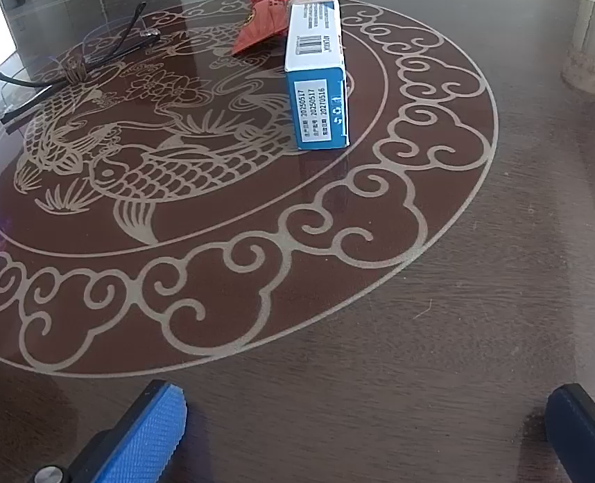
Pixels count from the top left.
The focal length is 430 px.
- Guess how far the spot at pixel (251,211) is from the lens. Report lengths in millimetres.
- It's about 162 millimetres away.
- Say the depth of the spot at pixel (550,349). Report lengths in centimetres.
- That's 11.2 centimetres.
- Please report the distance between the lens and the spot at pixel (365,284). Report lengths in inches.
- Roughly 5.4 inches from the viewpoint.
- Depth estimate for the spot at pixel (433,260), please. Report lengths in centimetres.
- Approximately 13.8 centimetres.
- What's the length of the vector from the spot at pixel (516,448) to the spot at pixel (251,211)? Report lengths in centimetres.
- The distance is about 12.2 centimetres.
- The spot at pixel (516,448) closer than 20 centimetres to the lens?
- yes
